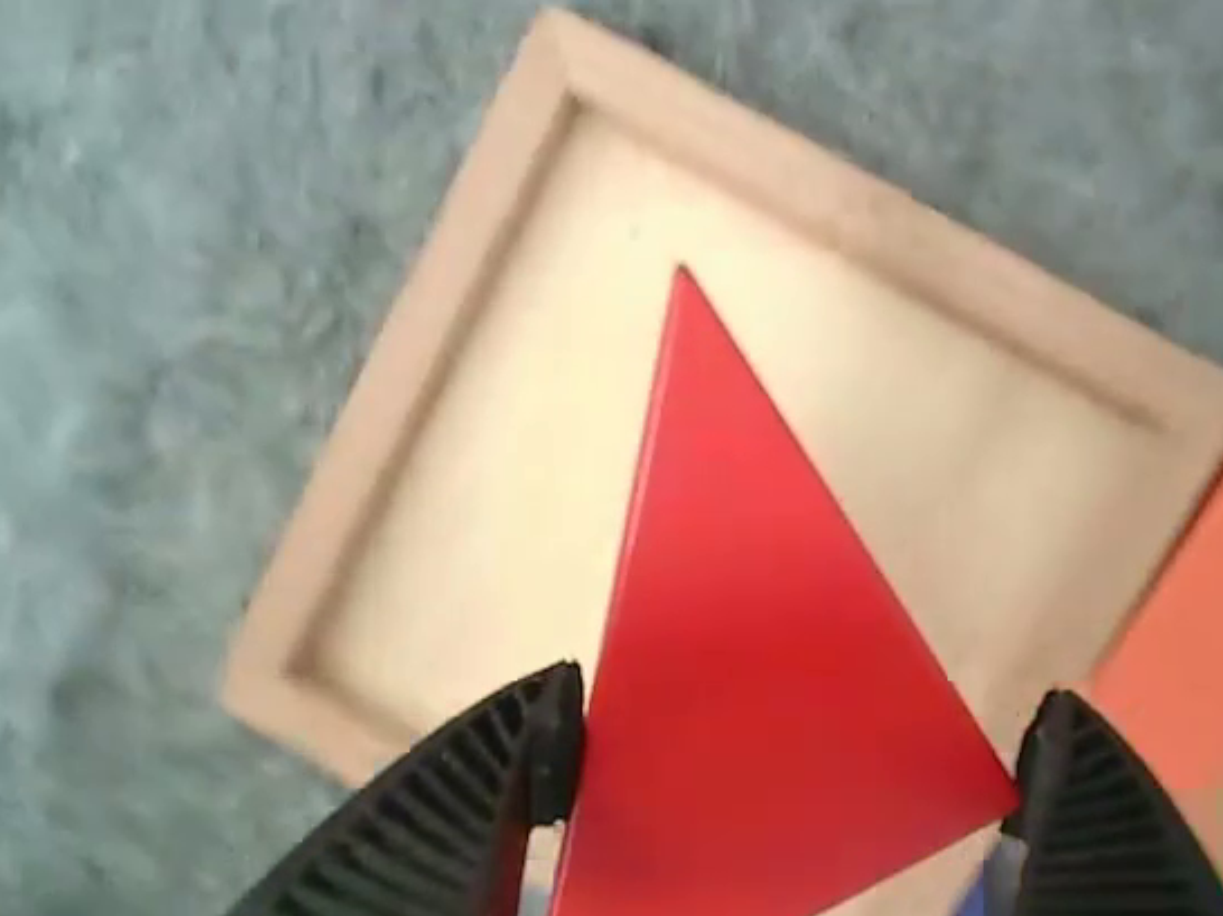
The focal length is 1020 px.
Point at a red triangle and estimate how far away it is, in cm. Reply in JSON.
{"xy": [729, 583], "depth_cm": 10.9}
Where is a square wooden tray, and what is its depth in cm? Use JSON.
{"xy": [411, 370], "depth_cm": 16.4}
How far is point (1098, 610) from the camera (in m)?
0.155
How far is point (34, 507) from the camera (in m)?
0.180
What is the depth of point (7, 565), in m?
0.182
